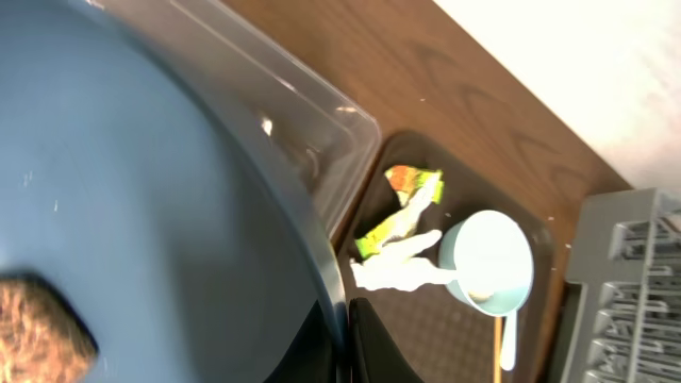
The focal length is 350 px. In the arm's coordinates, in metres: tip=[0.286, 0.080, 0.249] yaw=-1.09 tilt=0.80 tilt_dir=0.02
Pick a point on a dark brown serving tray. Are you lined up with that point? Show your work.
Dark brown serving tray: pixel (441, 331)
Spot straight below the gripper: (226, 287)
Offset right in the image ≈ 0.243 m
Offset up in the image ≈ -0.048 m
Image right, in the arm's axes = (cos(yaw), sin(yaw)) = (cos(-1.09), sin(-1.09)) = (0.462, -0.887)
Image up, in the arm's axes = (-sin(yaw), cos(yaw)) = (0.887, 0.462)
Move = offset right × image right + offset up × image up = 0.243 × (0.462, -0.887) + (-0.048) × (0.887, 0.462) = (0.070, -0.238) m
Goal = tip + move = (0.286, 0.080) + (0.070, -0.238) = (0.356, -0.158) m
Length of the move = √(0.070² + (-0.238)²) = 0.248 m
Lined up (within 0.02 m)? 0.248 ≥ 0.02, so no
